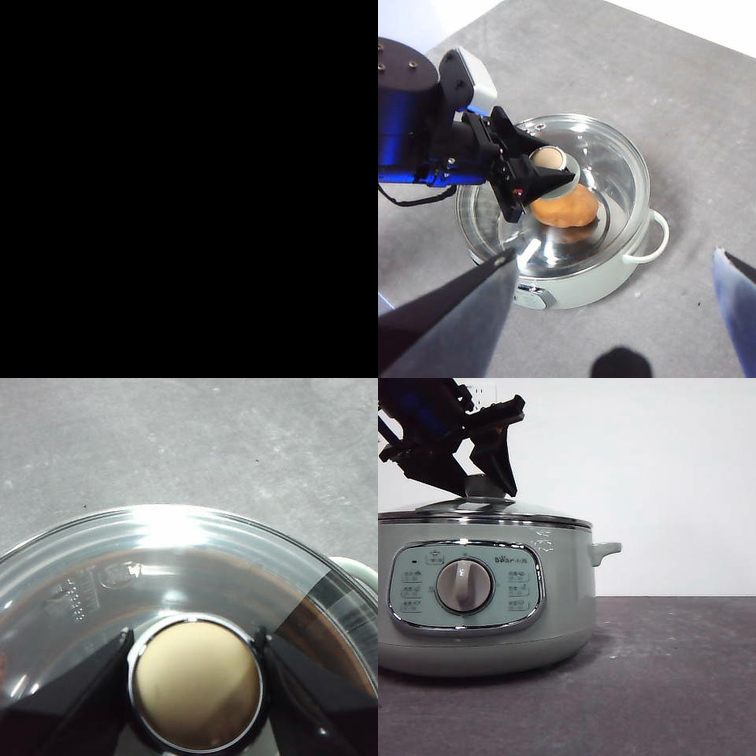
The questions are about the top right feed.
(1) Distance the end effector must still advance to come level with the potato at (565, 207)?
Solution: 309 mm
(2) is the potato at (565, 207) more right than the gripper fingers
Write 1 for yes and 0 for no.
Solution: 0
